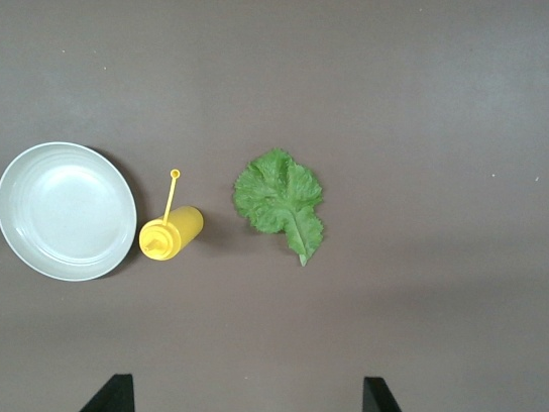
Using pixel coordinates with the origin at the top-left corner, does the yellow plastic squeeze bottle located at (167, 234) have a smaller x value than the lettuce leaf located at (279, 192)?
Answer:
yes
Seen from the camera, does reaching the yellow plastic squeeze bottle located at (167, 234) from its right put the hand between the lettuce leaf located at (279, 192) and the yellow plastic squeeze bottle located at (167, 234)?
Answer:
yes
